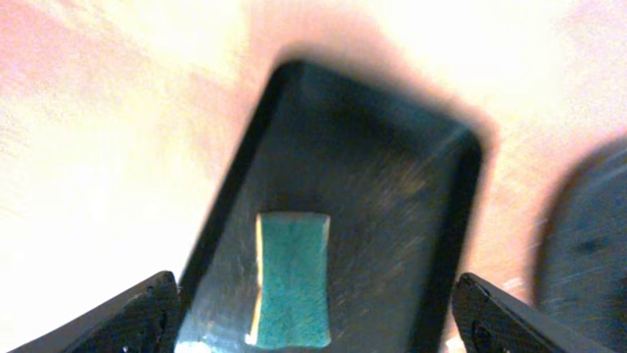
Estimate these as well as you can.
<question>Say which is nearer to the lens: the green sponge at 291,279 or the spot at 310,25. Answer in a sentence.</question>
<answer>From the camera's viewpoint, the closer of the green sponge at 291,279 and the spot at 310,25 is the green sponge at 291,279.</answer>
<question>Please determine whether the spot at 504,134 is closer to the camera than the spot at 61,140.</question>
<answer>No.</answer>
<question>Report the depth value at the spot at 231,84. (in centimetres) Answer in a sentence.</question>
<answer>The spot at 231,84 is at a depth of 28.8 cm.</answer>
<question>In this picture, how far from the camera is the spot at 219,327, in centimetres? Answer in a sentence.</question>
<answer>The distance between the lens and the spot at 219,327 is 24.1 cm.</answer>
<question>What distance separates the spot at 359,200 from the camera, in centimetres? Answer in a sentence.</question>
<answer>Along the camera's viewing axis, the spot at 359,200 is 27.7 cm out.</answer>
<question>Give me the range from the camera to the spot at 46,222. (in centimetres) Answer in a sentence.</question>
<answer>In camera coordinates, the spot at 46,222 has a depth of 24.3 cm.</answer>
